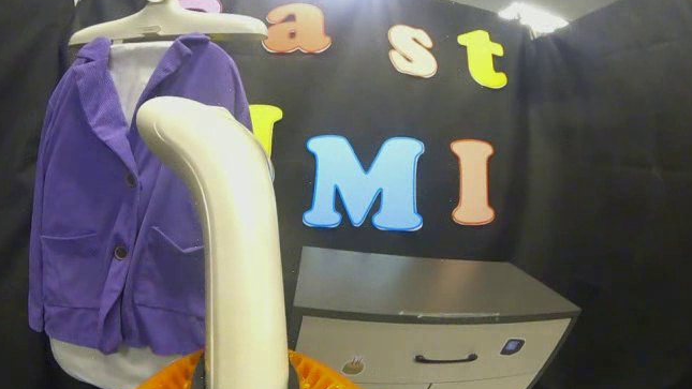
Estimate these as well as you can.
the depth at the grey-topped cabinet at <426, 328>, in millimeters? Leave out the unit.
494

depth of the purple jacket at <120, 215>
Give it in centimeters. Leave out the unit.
43.4

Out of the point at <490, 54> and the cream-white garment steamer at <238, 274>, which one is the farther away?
point at <490, 54>

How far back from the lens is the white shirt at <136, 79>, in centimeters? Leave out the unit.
47.4

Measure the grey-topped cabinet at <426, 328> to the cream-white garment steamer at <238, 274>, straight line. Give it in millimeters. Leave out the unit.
458

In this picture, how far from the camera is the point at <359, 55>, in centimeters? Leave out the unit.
108.6

